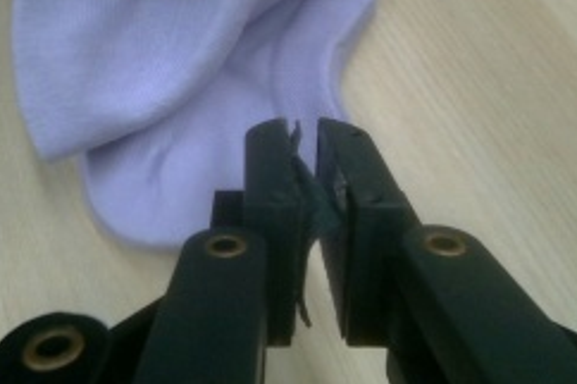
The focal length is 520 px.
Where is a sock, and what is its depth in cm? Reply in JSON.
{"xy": [156, 172], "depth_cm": 13.2}
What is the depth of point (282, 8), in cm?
15.2
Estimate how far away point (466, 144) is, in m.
0.140
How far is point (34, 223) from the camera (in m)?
0.137
